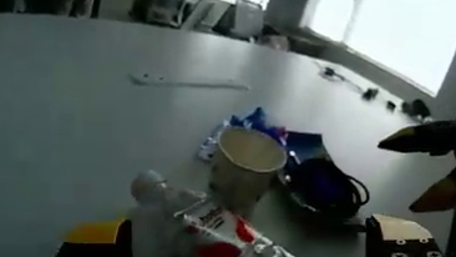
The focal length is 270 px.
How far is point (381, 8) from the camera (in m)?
2.220
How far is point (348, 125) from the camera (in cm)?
68.2
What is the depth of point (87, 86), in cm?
39.5
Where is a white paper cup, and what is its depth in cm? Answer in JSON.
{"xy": [253, 151], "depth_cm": 27.7}
